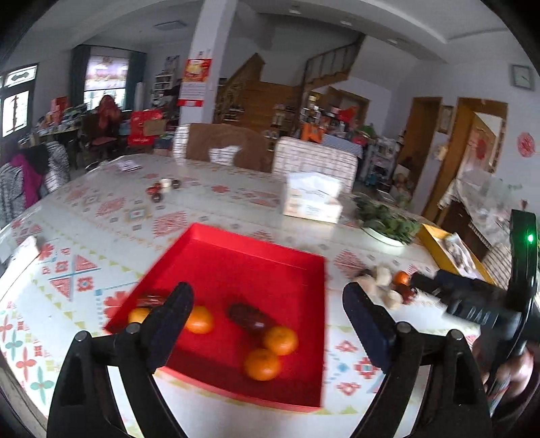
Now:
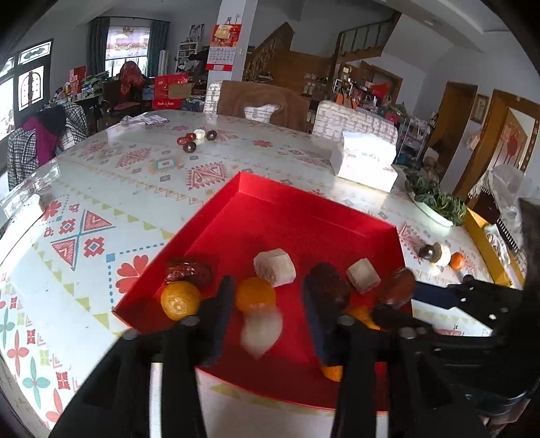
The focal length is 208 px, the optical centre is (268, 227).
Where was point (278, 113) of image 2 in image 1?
[241, 153]
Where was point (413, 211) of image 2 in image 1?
[360, 237]
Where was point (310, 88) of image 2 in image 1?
[279, 119]
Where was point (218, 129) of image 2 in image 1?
[184, 177]
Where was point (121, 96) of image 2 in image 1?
[99, 131]
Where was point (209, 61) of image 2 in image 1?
[182, 97]
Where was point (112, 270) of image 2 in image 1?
[100, 301]
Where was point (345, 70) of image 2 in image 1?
[311, 98]
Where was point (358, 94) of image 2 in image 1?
[325, 121]
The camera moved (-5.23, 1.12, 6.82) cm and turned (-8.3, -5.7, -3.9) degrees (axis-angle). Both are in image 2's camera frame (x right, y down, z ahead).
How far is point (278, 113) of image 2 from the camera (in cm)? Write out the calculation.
Same point in image 1: (241, 153)
Lens distortion: too large to triangulate
Depth by eye ≈ 79.2 cm
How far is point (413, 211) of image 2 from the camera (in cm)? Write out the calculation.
Same point in image 1: (360, 237)
Lens distortion: too large to triangulate
Depth by eye ≈ 38.3 cm
